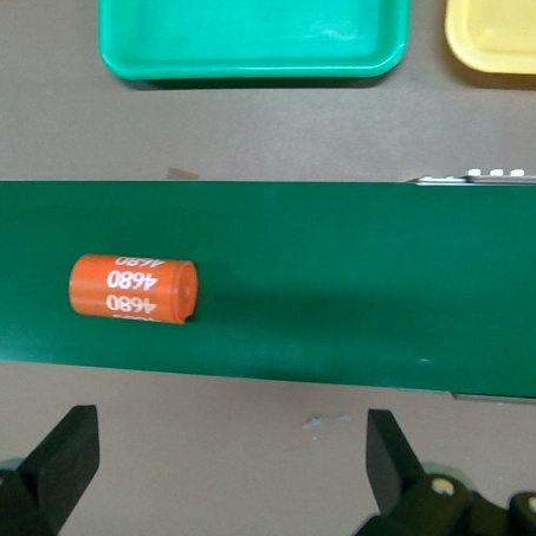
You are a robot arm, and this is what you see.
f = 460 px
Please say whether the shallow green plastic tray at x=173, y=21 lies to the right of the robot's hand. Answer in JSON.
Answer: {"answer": false}
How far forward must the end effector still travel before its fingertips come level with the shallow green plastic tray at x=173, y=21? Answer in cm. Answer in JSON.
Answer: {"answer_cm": 26}
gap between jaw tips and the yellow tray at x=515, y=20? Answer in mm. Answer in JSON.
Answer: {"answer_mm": 373}
